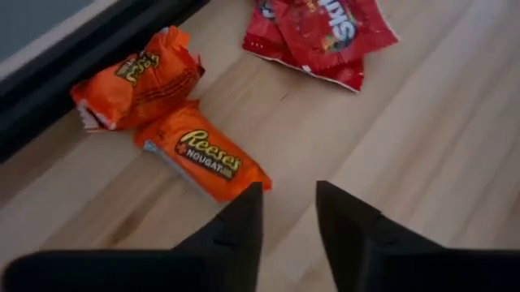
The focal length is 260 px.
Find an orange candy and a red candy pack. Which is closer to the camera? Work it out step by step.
Orange candy: at (141, 88), depth ≈ 12.5 cm
Red candy pack: at (335, 29), depth ≈ 16.2 cm
Comparison: 12.5 < 16.2
Closer to the camera: orange candy
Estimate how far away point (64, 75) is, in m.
0.12
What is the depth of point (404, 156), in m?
0.17
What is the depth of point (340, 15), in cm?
16.3
